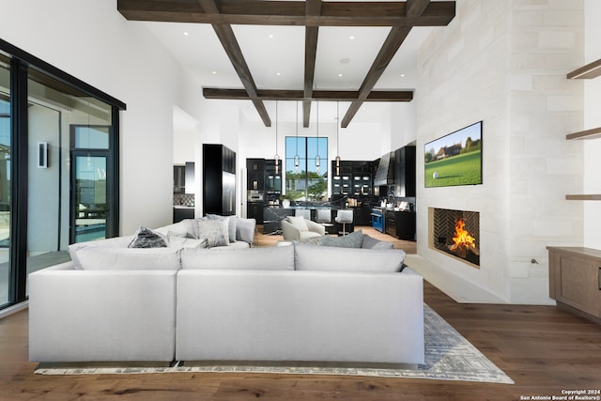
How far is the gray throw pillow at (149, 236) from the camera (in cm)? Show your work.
Endpoints: (128, 245), (167, 245)
Real span ≈ 34.5 cm
Apparent span = 167 - 128 = 39 px
Focal length ≈ 300 px
Depth = focal length · real span / apparent span = 300 · 34.5 / 39 = 265.4 cm
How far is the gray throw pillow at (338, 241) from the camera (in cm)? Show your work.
Endpoints: (319, 245), (363, 237)
Real span ≈ 37.2 cm
Apparent span = √((363 - 319)² + (245 - 237)²) = 45 px
Depth = focal length · real span / apparent span = 300 · 37.2 / 45 = 248.0 cm
